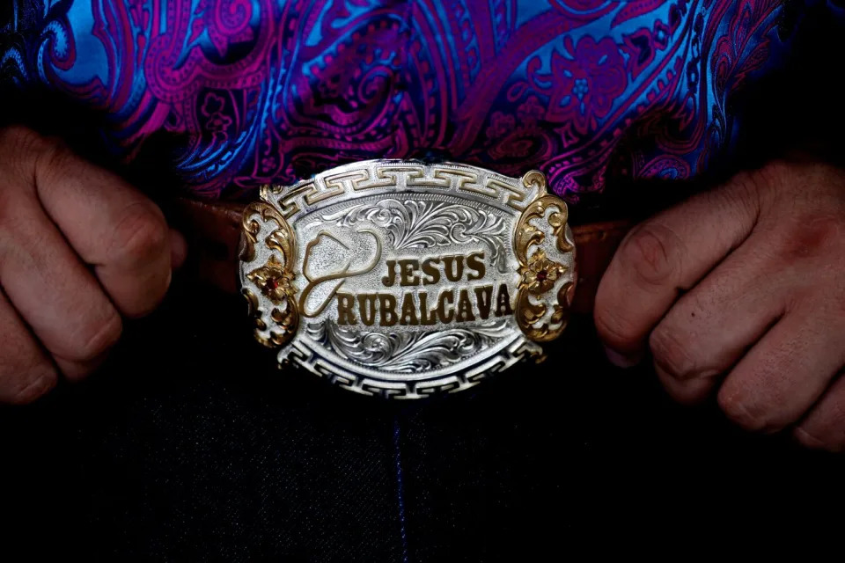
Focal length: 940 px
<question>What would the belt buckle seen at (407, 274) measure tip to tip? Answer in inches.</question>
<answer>Estimated 4.3 in.</answer>
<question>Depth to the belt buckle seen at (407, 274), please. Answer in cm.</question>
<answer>30.2 cm from the camera.</answer>
